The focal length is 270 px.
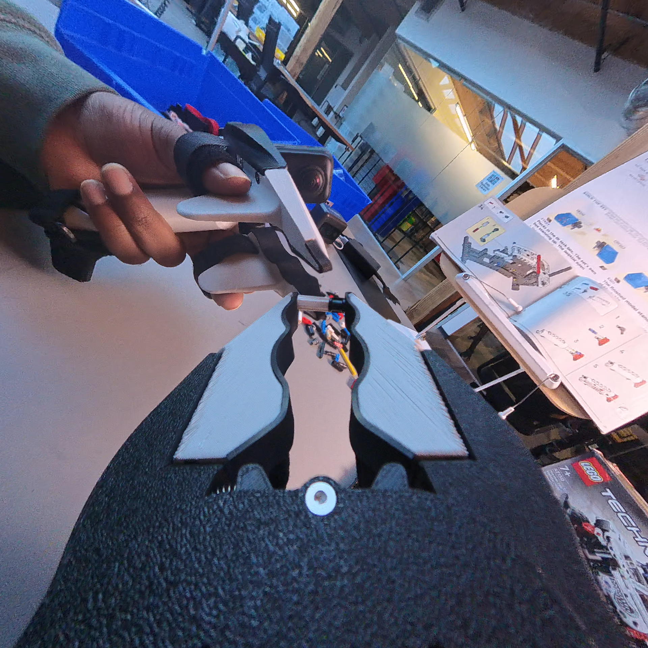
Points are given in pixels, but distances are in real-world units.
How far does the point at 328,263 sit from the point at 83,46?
43.2 centimetres

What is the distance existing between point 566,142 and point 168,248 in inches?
178.79

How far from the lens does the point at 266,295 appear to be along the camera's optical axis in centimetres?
33.0

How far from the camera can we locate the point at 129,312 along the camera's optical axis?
200mm

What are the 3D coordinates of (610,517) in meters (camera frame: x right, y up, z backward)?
(0.361, -0.244, -0.342)

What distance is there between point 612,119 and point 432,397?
183.77 inches

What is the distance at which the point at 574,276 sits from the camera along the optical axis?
0.415m

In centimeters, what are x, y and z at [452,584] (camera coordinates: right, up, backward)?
(2.0, -4.0, -4.2)

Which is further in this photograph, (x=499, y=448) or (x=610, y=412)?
(x=610, y=412)

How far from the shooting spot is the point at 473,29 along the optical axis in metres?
3.805

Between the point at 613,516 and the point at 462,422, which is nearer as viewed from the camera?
the point at 462,422

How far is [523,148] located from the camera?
372.3 cm

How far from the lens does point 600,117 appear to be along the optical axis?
2936 mm

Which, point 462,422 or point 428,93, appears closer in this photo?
point 462,422

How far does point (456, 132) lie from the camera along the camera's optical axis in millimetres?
4203

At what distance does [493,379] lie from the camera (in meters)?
2.098

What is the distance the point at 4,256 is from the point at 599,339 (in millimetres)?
624

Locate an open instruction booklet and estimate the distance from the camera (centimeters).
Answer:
(561,298), 40.6 centimeters
